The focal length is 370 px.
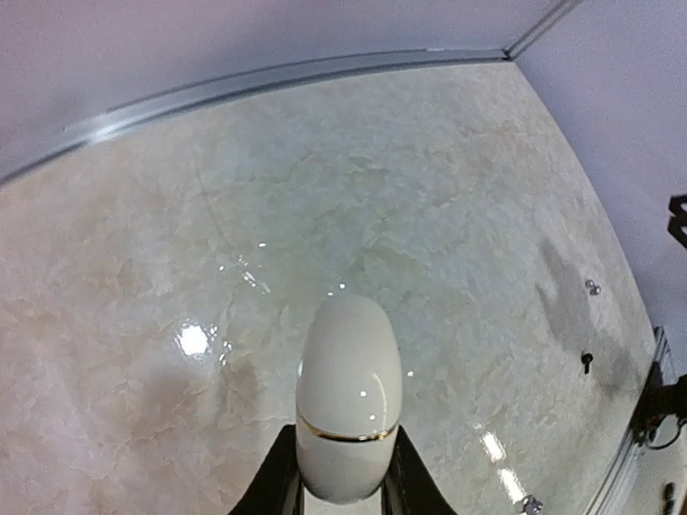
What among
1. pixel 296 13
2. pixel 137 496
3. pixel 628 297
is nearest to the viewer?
pixel 137 496

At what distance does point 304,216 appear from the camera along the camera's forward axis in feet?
1.079

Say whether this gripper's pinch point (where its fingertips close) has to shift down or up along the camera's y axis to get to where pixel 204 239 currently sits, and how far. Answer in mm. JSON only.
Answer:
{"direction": "up", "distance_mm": 63}

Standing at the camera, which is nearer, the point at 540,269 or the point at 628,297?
the point at 540,269

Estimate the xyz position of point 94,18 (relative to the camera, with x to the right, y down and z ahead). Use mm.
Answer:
(-177, -169, 185)

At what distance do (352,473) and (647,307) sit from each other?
0.922m

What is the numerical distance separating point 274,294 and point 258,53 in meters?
0.251

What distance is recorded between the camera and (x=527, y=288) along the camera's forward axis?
429 mm

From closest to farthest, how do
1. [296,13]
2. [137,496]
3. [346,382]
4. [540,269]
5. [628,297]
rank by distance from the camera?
[346,382], [137,496], [296,13], [540,269], [628,297]

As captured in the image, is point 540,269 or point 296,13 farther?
point 540,269

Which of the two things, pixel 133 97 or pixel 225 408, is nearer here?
pixel 225 408

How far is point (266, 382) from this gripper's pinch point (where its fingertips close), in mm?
194

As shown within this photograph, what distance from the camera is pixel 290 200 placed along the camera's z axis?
32.8 cm

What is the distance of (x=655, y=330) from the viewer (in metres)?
0.627

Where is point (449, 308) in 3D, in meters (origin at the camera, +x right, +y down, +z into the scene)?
(0.112, 0.058, 0.365)

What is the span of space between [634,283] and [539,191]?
0.363 meters

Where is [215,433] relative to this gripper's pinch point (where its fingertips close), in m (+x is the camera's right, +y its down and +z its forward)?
(-0.095, 0.085, 0.150)

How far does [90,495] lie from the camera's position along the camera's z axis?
7.30 inches

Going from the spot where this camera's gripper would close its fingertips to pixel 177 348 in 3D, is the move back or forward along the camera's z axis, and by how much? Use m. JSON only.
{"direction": "forward", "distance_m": 0.159}

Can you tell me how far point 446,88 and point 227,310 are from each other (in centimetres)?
43.2

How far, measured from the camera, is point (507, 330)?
39.1 cm

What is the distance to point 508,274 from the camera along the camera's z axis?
0.418 meters

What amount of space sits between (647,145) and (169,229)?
82.2 cm

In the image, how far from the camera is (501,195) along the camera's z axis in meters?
0.460

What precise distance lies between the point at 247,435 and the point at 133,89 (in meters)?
0.319

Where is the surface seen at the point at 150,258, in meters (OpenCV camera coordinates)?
(-0.150, 0.005, 0.262)

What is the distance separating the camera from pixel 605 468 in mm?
412
